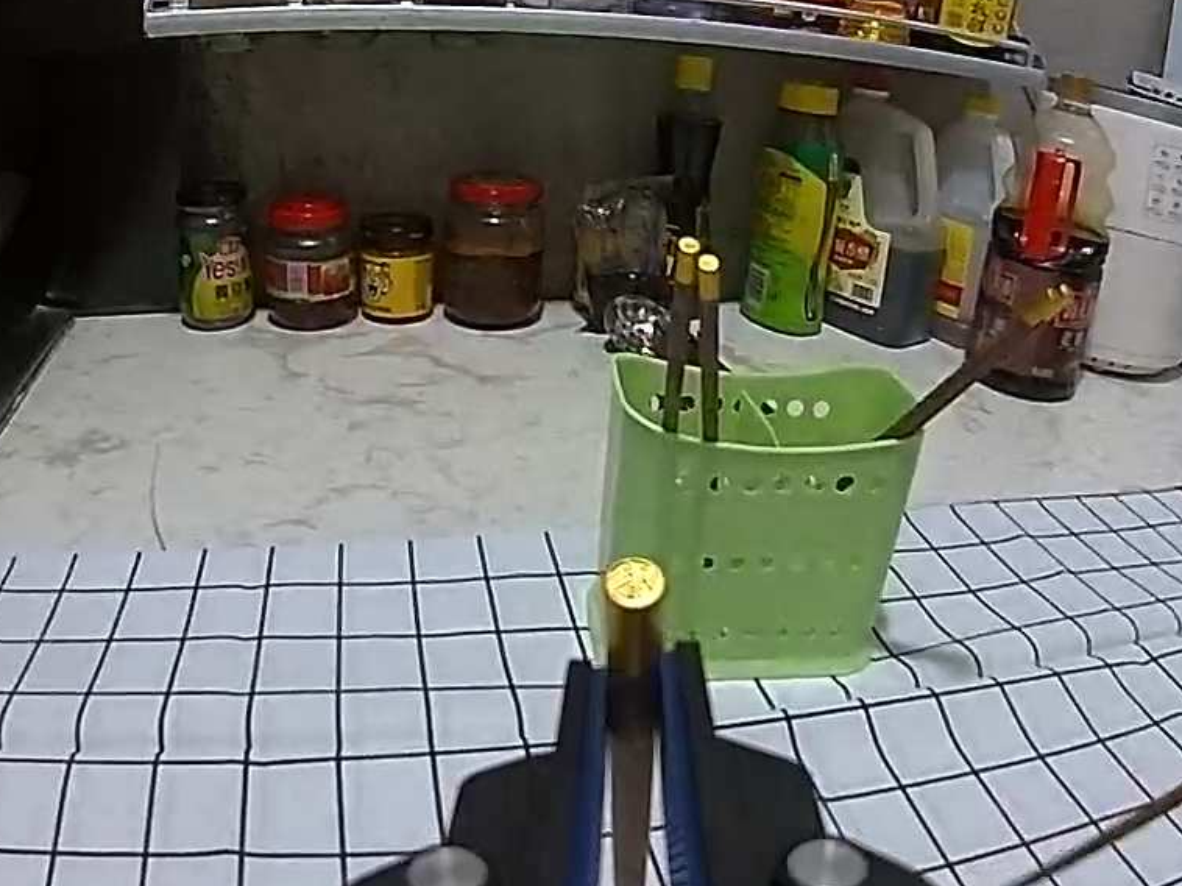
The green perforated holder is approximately 14 centimetres in width.
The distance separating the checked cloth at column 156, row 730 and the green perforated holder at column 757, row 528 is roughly 28 centimetres.
